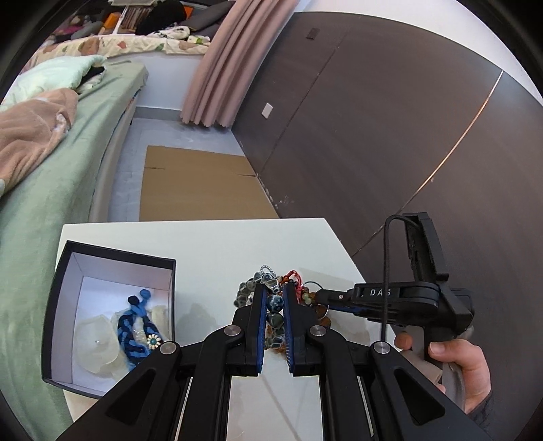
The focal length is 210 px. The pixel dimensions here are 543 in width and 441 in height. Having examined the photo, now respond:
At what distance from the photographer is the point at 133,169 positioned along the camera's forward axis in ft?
2.721

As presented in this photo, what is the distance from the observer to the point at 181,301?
189 millimetres

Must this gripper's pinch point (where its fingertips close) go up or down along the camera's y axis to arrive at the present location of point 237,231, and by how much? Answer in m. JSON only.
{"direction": "up", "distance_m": 0.041}

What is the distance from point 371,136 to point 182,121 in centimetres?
125.4

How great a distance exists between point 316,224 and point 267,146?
0.925m

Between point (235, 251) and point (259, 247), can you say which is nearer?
point (235, 251)

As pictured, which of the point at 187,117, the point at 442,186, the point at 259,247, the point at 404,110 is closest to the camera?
the point at 259,247

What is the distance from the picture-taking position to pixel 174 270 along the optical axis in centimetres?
14.8

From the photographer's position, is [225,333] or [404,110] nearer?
[225,333]

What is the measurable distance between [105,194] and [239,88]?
1217 mm

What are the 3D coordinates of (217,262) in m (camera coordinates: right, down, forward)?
(-0.066, 0.031, 0.240)

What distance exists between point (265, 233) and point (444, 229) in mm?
534

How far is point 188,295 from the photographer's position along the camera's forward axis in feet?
0.644

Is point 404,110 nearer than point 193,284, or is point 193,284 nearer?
point 193,284

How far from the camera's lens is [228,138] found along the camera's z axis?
4.747 ft

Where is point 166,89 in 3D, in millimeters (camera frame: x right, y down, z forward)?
(-765, -1053, 1074)

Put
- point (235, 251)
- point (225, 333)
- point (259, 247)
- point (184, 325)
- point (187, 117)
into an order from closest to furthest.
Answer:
point (225, 333)
point (184, 325)
point (235, 251)
point (259, 247)
point (187, 117)

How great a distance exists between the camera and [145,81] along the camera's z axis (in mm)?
911

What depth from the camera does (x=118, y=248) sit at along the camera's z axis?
18.5cm

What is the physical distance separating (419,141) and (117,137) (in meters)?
1.056

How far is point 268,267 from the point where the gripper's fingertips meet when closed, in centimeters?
13.8

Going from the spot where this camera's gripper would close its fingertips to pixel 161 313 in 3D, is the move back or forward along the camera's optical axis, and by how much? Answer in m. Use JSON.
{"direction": "forward", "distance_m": 0.032}

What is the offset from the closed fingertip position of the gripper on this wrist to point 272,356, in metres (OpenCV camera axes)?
(-0.001, 0.091, 0.063)

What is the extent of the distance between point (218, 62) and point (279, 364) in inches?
59.61

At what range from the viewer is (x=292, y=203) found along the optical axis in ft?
3.270

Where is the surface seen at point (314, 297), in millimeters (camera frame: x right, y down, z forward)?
(50, 75, 243)

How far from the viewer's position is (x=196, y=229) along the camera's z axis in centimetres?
25.5
